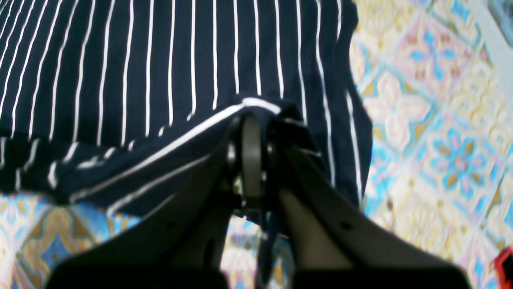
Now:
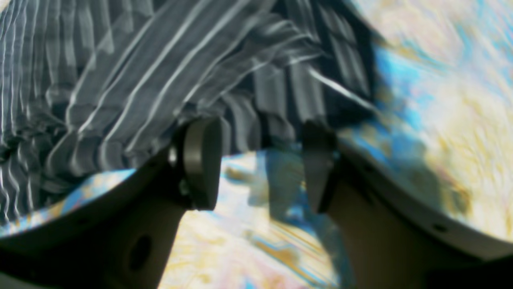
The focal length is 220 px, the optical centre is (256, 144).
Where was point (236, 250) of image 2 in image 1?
[236, 256]
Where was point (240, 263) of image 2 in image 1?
[237, 267]
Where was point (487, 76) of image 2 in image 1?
[427, 178]
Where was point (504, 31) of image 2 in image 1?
[441, 154]
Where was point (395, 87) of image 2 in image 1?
[375, 167]
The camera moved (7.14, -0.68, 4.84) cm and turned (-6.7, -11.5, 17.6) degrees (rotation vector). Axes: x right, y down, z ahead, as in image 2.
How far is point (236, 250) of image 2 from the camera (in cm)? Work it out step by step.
In image 1: (236, 256)
Lens distortion: small
Corrected for the turn = (236, 256) rotated by (6.7, 11.5, -17.6) degrees = (309, 221)
Parallax in x = 309 - 236 = 73 px
Pixels from centre = 309 - 256 = 53 px
Depth = (focal length × move right - pixels from centre × move ahead) / parallax = (220 × 7.14 - 53 × 4.84) / 73 = (1570.8 - 256.52) / 73 = 1314.28 / 73 = 18.0 cm
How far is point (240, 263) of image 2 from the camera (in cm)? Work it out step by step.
In image 1: (237, 267)
Lens distortion: small
Corrected for the turn = (237, 267) rotated by (6.7, 11.5, -17.6) degrees = (313, 231)
Parallax in x = 313 - 240 = 73 px
Pixels from centre = 313 - 256 = 57 px
Depth = (focal length × move right - pixels from centre × move ahead) / parallax = (220 × 7.14 - 57 × 4.84) / 73 = (1570.8 - 275.88) / 73 = 1294.92 / 73 = 17.7 cm
